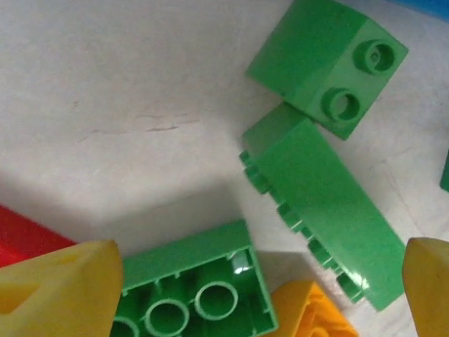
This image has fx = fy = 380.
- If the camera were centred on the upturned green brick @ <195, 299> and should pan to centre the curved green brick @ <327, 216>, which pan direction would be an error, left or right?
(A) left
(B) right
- A
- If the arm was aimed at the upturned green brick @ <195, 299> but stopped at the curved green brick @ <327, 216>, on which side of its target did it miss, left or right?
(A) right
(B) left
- A
